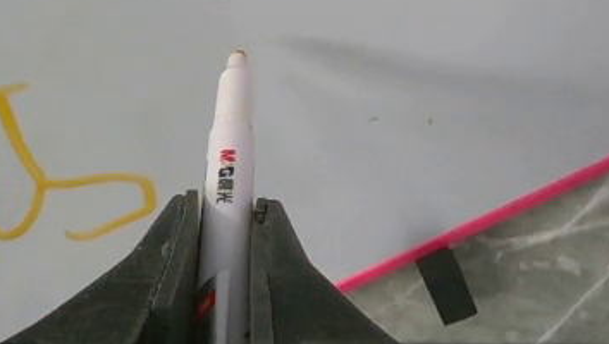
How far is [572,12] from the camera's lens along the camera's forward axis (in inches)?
8.68

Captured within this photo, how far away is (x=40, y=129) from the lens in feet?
0.69

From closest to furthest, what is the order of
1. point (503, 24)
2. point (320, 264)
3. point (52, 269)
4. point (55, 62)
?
point (55, 62)
point (503, 24)
point (52, 269)
point (320, 264)

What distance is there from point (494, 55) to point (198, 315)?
0.16 metres

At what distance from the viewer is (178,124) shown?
0.720 feet

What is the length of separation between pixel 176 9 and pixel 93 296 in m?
0.12

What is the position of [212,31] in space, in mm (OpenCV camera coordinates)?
(-25, -38, 200)

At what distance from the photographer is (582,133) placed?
257 mm

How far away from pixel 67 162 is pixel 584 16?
0.523 feet

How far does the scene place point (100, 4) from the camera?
0.19 m

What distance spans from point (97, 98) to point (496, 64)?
0.392 ft

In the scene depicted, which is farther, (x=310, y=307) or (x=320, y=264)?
(x=320, y=264)

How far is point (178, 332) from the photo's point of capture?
3.17 inches

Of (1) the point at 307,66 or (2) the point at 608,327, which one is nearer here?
(1) the point at 307,66

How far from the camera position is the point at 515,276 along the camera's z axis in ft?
0.95

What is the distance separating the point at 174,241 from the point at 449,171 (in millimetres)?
161

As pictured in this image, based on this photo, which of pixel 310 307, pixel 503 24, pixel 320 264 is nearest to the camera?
pixel 310 307

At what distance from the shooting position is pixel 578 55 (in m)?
0.23

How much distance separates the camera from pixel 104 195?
23.3 centimetres

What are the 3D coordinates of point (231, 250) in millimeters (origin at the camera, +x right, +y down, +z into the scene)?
(-11, 11, 109)

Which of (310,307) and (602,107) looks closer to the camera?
(310,307)

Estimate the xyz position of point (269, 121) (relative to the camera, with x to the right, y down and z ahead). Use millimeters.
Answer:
(-11, -16, 226)

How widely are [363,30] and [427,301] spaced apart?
127 mm
